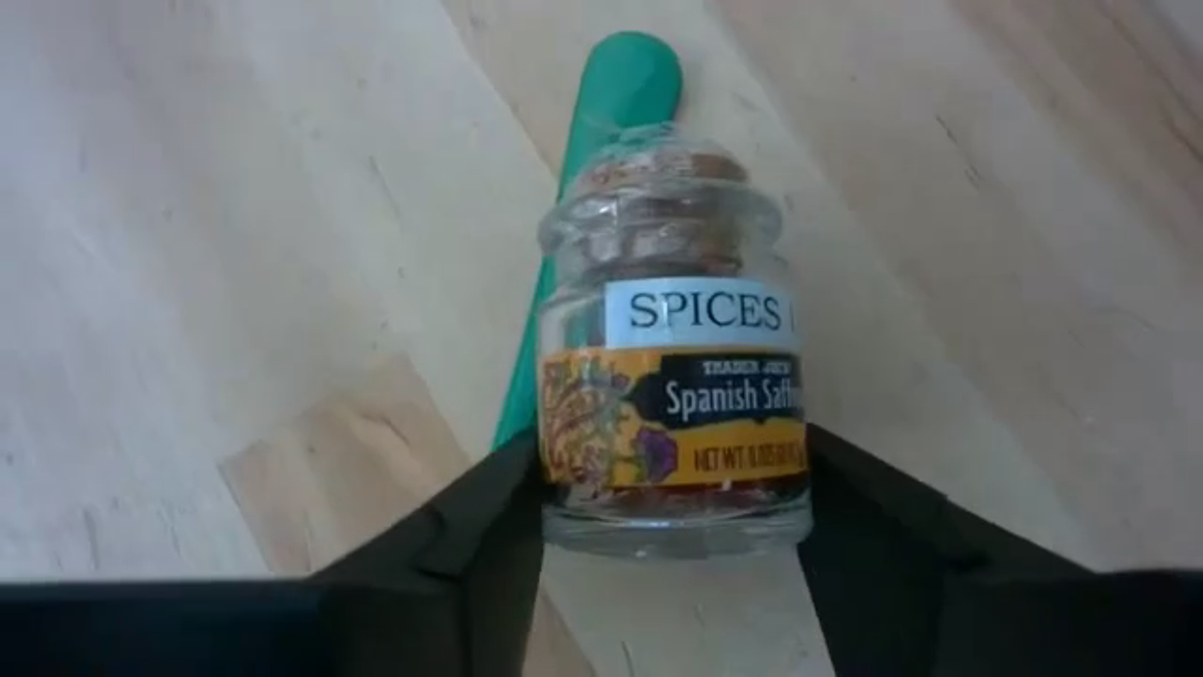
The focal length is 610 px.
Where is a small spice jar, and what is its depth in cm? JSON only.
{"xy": [670, 377], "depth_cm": 7.9}
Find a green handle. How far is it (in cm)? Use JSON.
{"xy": [628, 94], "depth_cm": 12.1}
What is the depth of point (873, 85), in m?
0.124
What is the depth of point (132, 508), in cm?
11.9
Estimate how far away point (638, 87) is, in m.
0.122
